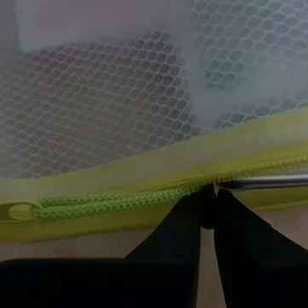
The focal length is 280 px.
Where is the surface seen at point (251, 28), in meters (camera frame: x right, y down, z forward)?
(0.039, -0.050, 0.108)

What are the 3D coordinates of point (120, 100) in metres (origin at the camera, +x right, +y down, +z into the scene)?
(-0.014, -0.023, 0.122)

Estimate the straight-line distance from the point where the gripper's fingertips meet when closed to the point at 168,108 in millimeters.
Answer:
40

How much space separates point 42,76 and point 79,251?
0.08m

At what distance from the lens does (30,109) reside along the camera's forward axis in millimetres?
133

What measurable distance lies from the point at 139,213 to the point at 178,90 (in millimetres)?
51

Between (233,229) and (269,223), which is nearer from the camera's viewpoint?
(233,229)

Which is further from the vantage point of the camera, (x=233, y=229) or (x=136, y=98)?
(x=136, y=98)

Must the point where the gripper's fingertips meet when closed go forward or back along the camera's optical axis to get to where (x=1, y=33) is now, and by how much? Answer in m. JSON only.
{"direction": "forward", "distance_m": 0.036}

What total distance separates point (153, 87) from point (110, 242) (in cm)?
6.8

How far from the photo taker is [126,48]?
0.13 m

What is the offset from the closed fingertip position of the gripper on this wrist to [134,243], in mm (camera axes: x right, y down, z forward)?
(-28, 19, 10)

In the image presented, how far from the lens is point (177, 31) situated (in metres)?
0.12

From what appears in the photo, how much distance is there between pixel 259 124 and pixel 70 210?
71 mm

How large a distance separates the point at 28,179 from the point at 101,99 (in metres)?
0.04

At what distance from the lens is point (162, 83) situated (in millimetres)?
116

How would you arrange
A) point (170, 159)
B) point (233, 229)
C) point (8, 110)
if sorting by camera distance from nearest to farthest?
point (233, 229) < point (170, 159) < point (8, 110)

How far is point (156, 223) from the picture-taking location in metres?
0.11

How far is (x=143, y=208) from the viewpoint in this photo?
0.342 ft

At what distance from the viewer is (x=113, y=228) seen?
0.11 metres

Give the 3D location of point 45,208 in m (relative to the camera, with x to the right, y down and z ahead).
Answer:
(-0.038, 0.019, 0.101)

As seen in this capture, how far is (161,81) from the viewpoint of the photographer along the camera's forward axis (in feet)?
0.38

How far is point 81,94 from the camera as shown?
0.425ft

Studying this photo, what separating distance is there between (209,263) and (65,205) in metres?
0.07

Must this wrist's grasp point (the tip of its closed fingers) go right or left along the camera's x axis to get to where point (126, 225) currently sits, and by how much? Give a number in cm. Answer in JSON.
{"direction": "left", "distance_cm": 3.1}

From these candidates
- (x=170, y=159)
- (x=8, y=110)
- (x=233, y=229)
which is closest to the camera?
(x=233, y=229)

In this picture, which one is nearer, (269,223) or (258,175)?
(258,175)
